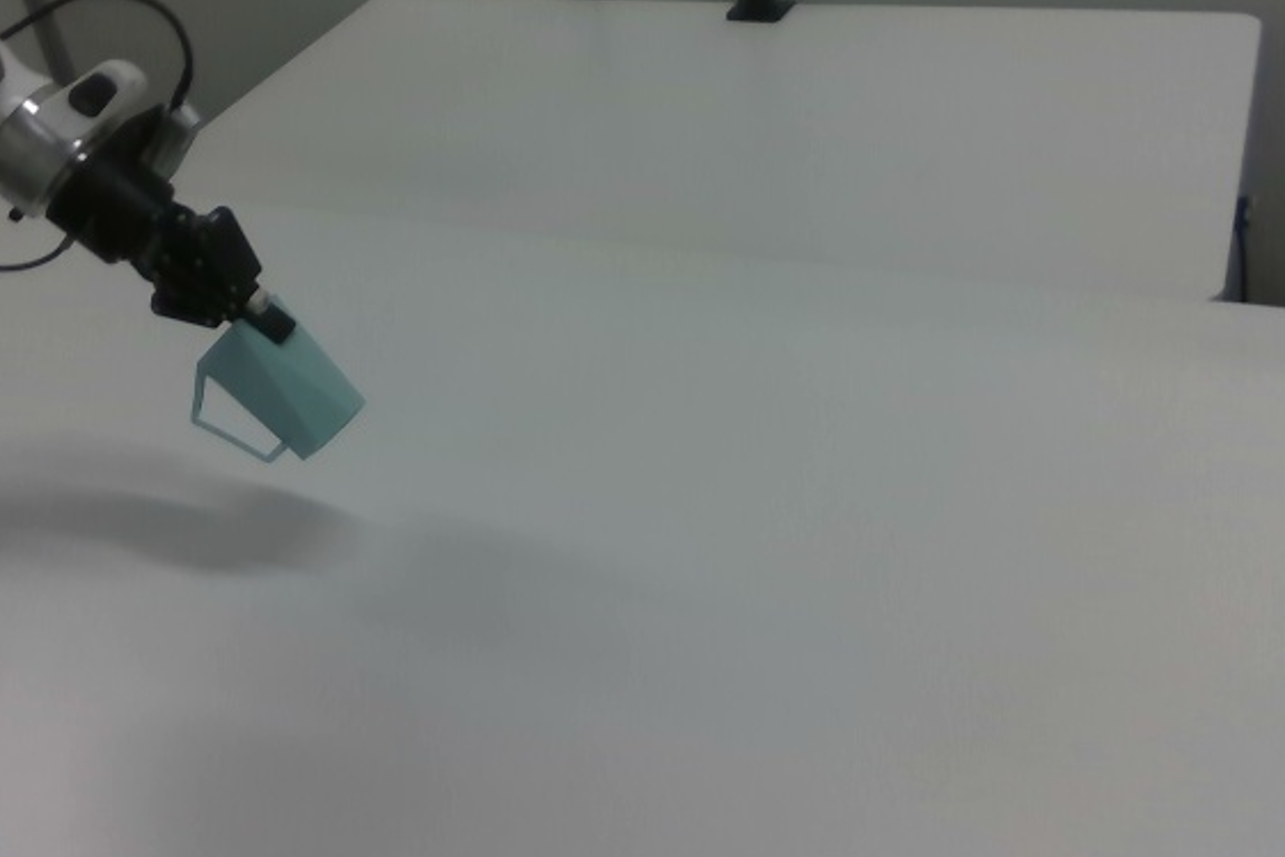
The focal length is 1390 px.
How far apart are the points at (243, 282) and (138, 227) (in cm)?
8.3
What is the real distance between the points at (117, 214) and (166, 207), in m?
0.03
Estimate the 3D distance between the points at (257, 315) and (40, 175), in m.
0.18
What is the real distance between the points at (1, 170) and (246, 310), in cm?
19.2
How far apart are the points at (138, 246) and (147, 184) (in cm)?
5.1
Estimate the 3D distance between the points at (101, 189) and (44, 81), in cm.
8.9
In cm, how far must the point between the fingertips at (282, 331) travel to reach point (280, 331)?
1.0
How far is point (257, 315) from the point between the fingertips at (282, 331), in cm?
2.4
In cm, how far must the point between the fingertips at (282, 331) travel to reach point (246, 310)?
3.2
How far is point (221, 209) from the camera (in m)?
0.97
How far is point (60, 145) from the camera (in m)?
0.96
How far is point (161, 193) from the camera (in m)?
0.98
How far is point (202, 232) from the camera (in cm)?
96.4
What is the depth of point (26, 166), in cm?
95.5
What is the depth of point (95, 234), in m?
0.98
